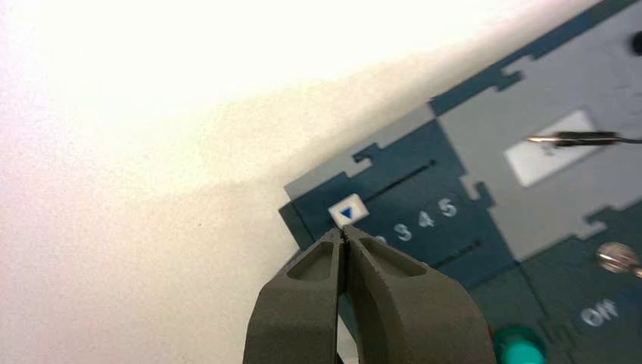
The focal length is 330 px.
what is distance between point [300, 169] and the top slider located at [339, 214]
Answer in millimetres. The segment joining point [300, 169] and the top slider located at [339, 214] has a length of 101 mm.
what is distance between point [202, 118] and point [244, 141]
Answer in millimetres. The segment joining point [202, 118] and point [244, 141] has a length of 42 mm.
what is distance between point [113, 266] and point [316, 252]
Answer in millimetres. The segment joining point [113, 266] and point [316, 252] has a length of 282 mm.
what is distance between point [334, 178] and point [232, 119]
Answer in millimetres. The segment joining point [334, 178] and point [232, 119] has a length of 133 mm.
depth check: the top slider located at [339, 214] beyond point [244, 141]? no
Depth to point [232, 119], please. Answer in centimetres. Point [232, 119] lies at roughly 28.6 cm from the camera.
